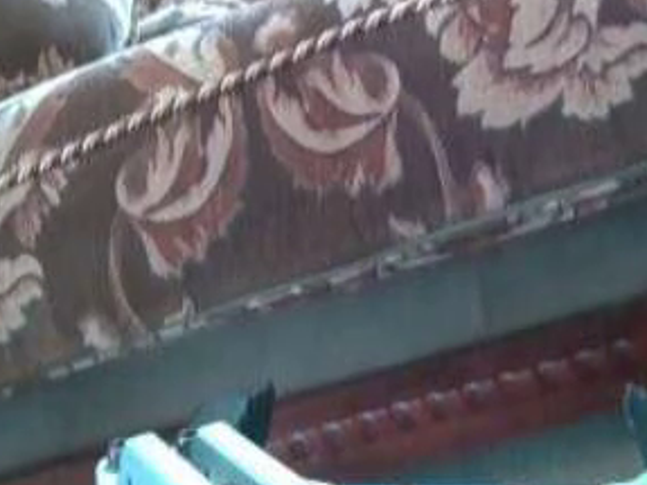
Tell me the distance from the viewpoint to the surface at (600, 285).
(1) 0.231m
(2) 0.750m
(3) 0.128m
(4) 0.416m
2
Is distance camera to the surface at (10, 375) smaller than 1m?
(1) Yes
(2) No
1
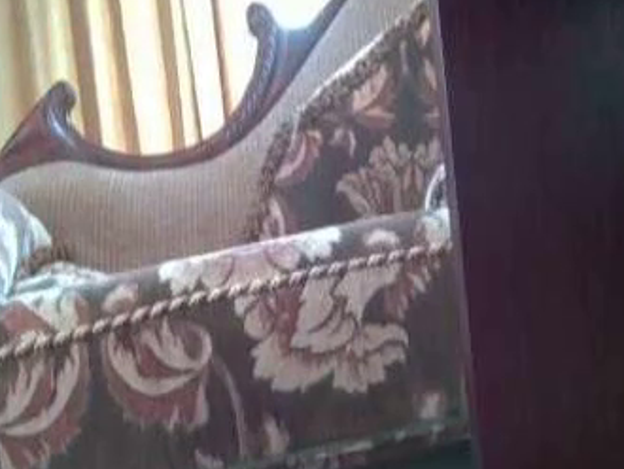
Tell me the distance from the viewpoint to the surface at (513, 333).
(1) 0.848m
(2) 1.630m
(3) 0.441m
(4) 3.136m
3
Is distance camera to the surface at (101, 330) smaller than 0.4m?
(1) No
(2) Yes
1
